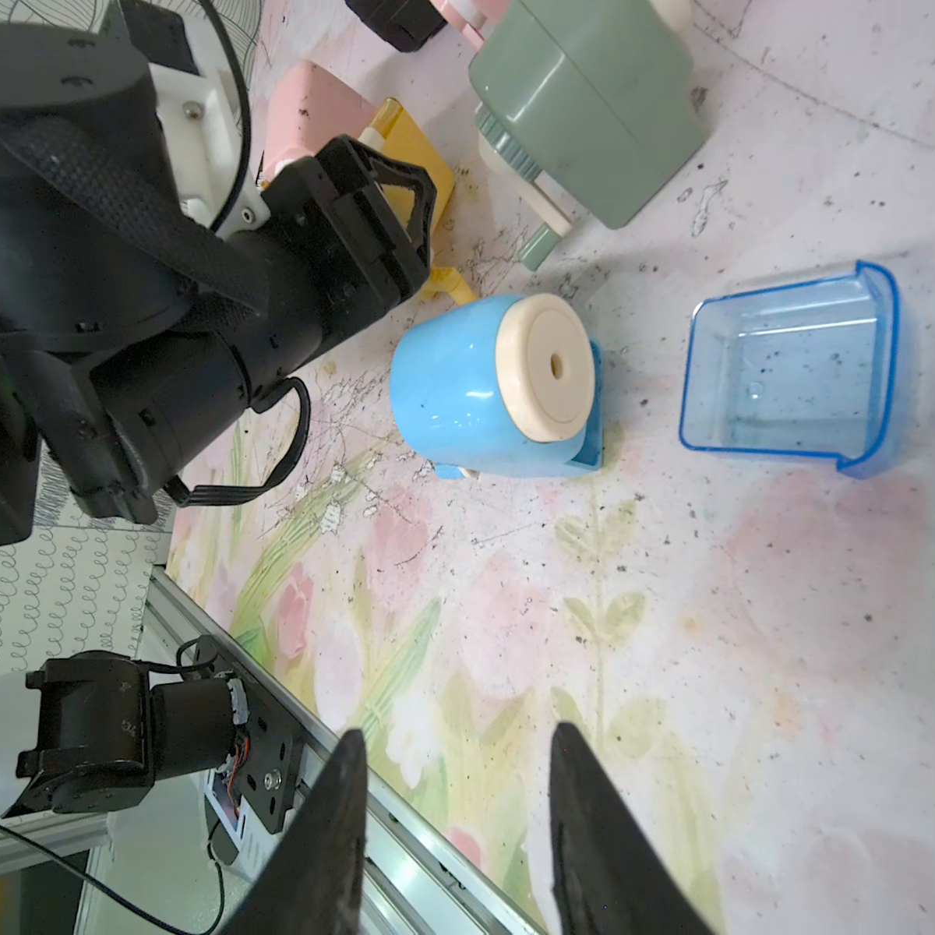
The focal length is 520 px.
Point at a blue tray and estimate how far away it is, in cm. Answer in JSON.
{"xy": [795, 372], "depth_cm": 18.4}
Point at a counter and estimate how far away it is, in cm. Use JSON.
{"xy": [842, 647], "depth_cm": 16.4}
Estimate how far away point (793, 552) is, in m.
0.18
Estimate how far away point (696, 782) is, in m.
0.19
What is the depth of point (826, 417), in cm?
17.5
